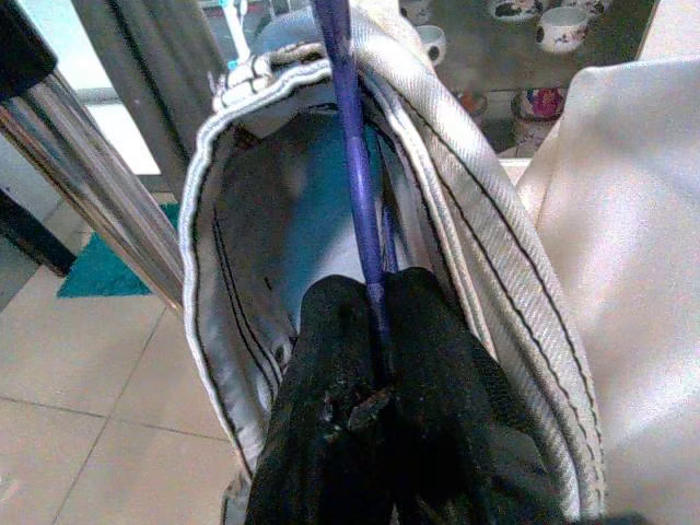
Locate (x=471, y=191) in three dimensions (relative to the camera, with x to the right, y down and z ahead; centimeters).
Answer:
(2.2, -1.2, 8.2)

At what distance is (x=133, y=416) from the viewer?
0.996 meters

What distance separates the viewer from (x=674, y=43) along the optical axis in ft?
1.408

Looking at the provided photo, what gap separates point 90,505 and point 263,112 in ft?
3.580

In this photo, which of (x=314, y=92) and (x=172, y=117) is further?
(x=172, y=117)

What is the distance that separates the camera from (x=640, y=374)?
0.187m

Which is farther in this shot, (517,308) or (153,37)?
(153,37)

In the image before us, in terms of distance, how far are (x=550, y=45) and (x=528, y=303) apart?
593 mm

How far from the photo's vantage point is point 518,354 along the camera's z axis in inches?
3.19

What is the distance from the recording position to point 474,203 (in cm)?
8.2

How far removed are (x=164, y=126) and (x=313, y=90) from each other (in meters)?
0.956

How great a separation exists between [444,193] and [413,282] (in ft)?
0.058

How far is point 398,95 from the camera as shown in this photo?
0.084 m

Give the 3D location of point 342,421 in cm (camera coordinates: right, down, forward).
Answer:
(-0.1, 2.2, 5.9)

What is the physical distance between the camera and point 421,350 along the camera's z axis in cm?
6.7

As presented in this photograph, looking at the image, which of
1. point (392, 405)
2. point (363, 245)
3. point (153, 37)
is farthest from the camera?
point (153, 37)

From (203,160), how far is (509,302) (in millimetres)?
61

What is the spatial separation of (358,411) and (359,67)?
0.061 m

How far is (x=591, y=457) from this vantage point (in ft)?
0.261

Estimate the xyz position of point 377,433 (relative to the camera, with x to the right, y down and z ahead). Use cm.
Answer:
(0.4, 2.4, 6.1)

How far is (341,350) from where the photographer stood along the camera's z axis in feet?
0.225

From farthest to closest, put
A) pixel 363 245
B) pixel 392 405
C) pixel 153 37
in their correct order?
pixel 153 37, pixel 363 245, pixel 392 405
